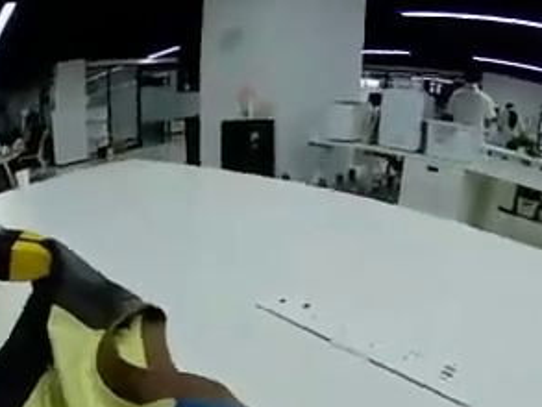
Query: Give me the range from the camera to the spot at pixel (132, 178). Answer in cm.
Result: About 141.2 centimetres.
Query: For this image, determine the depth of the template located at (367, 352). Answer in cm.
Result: About 38.5 centimetres.
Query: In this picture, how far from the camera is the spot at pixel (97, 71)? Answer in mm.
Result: Estimated at 5484 millimetres.
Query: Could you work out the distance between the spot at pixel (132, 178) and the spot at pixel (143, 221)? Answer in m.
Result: Close to 0.615 metres.
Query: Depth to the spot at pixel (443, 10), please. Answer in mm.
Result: About 4025 millimetres.
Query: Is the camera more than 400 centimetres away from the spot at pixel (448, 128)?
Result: No
